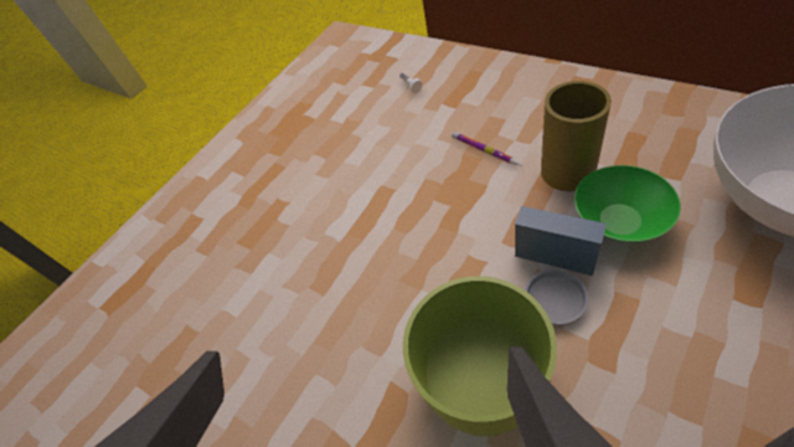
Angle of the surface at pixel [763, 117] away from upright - 28°
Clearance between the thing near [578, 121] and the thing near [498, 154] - 0.020 m
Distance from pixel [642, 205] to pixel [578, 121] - 0.116 m
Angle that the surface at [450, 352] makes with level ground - 0°
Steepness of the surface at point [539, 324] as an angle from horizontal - 85°
